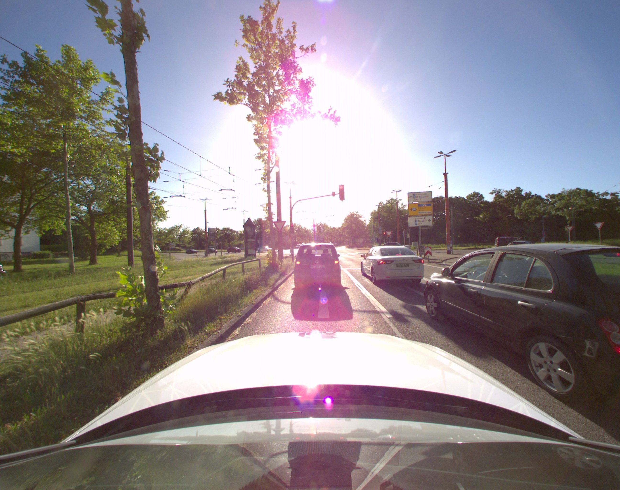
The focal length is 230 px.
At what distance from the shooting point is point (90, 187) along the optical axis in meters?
26.8

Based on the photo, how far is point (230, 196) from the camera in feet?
70.1

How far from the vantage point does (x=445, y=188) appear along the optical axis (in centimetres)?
2909

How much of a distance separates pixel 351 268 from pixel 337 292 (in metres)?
7.35

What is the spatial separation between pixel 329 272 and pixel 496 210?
236 ft

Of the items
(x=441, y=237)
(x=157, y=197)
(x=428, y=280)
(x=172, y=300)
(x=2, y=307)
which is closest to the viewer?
(x=172, y=300)

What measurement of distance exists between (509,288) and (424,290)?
7.44ft

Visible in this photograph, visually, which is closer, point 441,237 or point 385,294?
point 385,294

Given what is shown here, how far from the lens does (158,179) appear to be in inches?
154

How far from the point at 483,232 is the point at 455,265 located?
71.3 meters

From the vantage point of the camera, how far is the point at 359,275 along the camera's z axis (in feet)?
37.6

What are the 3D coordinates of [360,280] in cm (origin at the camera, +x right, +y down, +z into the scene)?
(197, 153, 986)

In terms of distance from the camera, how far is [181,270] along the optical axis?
52.5ft

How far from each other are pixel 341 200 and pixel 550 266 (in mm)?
14864

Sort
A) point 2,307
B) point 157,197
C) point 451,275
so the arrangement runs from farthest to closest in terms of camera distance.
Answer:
point 157,197 > point 2,307 > point 451,275

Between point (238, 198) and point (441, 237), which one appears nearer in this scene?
point (238, 198)

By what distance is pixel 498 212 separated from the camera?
200 feet

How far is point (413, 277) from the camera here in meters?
8.09

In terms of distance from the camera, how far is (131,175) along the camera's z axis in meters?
3.75

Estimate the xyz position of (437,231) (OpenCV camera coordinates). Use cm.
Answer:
(3453, -324, 6505)

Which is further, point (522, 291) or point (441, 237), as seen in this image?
point (441, 237)

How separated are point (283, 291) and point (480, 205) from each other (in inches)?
2864

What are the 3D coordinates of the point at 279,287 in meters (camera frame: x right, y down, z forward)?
(-1.27, 1.57, 8.46)
